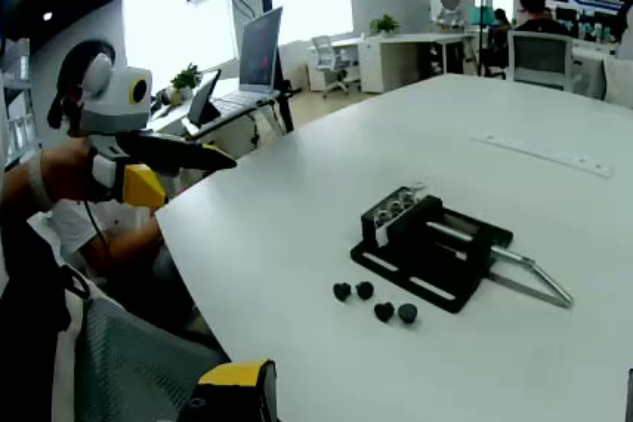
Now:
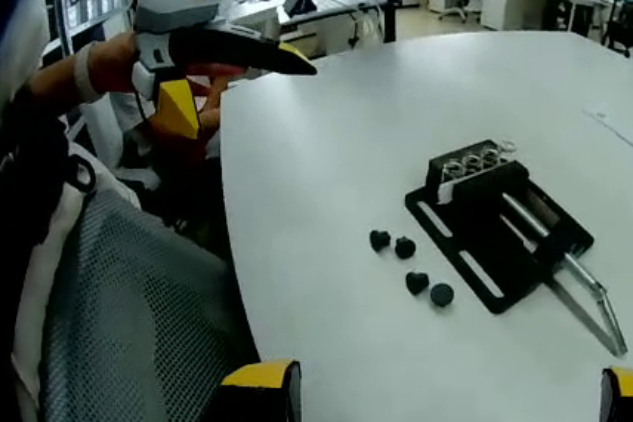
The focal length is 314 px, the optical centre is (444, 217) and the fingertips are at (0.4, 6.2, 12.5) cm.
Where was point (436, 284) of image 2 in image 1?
[400, 306]
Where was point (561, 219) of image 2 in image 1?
[480, 227]
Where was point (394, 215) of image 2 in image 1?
[346, 269]
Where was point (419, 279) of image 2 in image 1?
[385, 307]
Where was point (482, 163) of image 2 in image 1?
[403, 205]
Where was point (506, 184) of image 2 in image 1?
[427, 215]
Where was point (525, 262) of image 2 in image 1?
[464, 268]
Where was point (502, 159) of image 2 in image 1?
[417, 197]
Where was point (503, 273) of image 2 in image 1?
[449, 281]
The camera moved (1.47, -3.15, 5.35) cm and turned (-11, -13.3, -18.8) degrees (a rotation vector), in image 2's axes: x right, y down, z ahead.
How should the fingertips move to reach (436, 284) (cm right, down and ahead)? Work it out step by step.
In image 1: (400, 306)
Lens distortion: small
With the camera's turn undone = (400, 306) rotated by (11, 13.3, 18.8) degrees = (457, 237)
Parallax in y = 237 − 284 = -47 px
Pixels from centre = 237 − 217 = 20 px
Depth = (focal length × move down − pixels from centre × move ahead) / parallax = (314 × (-3.15) − 20 × 5.35) / (-47) = (-989.1 − 107) / (-47) = -1096.1 / (-47) = 23.3 cm
Right of the camera = (x − centre x) × depth / focal length = (436 − 444) × 23.3 / 314 = -0.6 cm
Down from the camera = (y − centre y) × depth / focal length = (284 − 217) × 23.3 / 314 = 5.0 cm
Offset = (right, down, depth) − fingertips = (-0.6, 5.0, 23.3) − (0.4, 6.2, 12.5) = (-1.0, -1.2, 10.8) cm
Between the fingers? no
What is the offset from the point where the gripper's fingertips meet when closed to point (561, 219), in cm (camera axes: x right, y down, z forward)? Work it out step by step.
In image 1: (480, 227)
Lens distortion: small
With the camera's turn undone = (480, 227) rotated by (11, 13.3, 18.8) degrees = (561, 190)
Parallax in y = 190 − 219 = -29 px
Pixels from centre = 190 − 217 = -27 px
Depth = (focal length × move down − pixels from centre × move ahead) / parallax = (314 × (-3.15) − (-27) × 5.35) / (-29) = (-989.1 − (-144.45)) / (-29) = -844.65 / (-29) = 29.1 cm
Right of the camera ≈ 11.4 cm
Down from the camera ≈ 0.2 cm
Offset = (right, down, depth) − fingertips = (11.4, 0.2, 29.1) − (0.4, 6.2, 12.5) = (11.0, -6.0, 16.6) cm
Between the fingers? no
